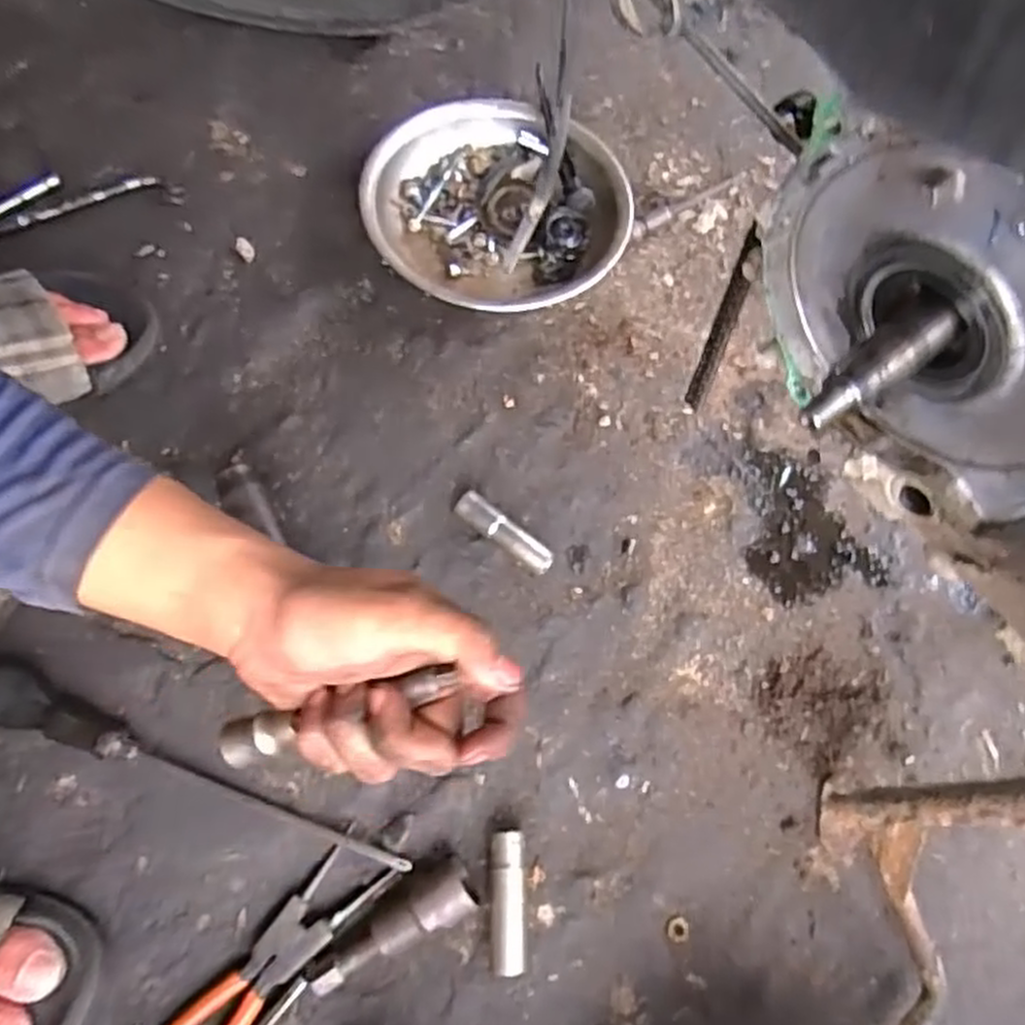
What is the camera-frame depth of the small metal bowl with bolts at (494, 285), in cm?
62.6
